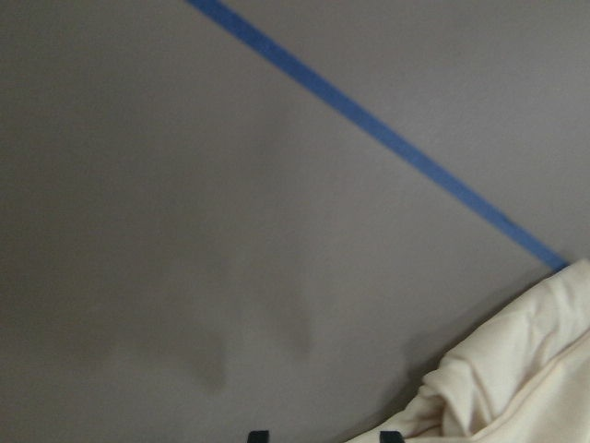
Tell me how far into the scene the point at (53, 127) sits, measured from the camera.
~16.5cm
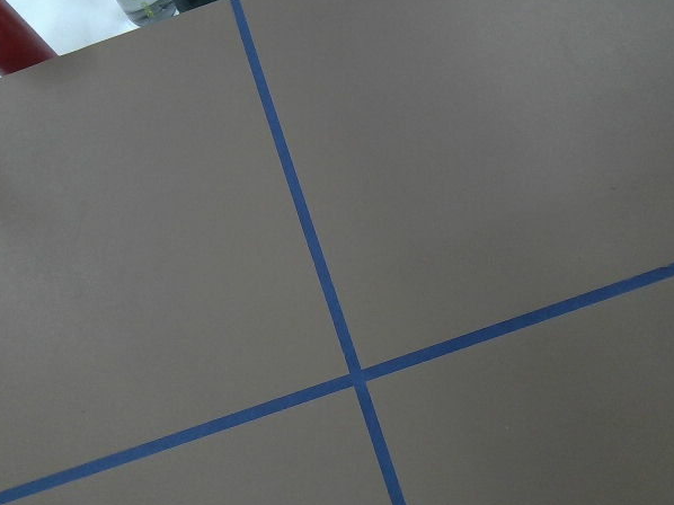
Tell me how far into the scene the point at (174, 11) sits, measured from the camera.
~64.0cm
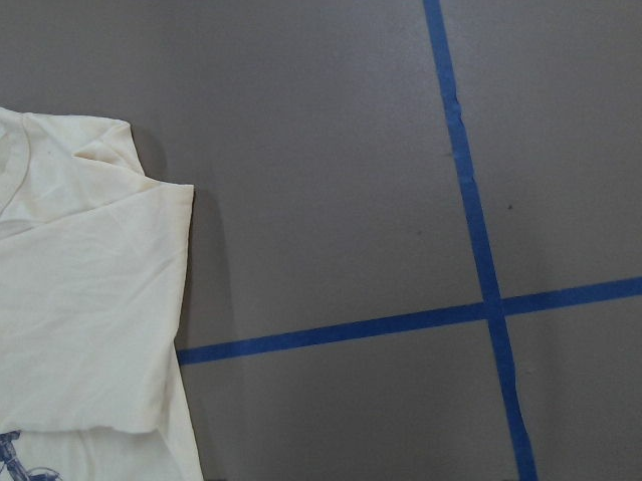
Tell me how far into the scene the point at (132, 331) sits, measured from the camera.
~29.3cm
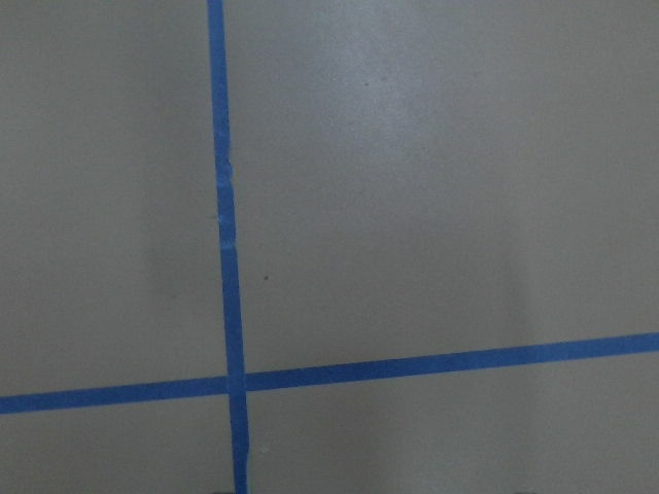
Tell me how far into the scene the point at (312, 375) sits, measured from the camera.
~26.5cm
